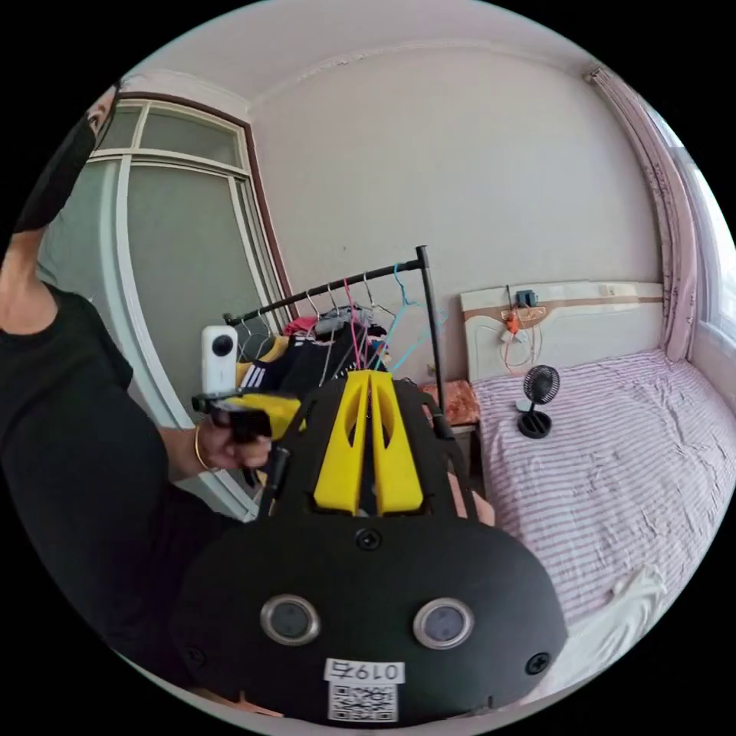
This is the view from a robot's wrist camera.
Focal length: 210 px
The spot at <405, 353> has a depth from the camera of 4 feet.
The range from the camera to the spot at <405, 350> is 4 feet.
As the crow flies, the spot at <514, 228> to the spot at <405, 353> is 3 feet.
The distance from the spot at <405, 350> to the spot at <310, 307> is 2 feet.
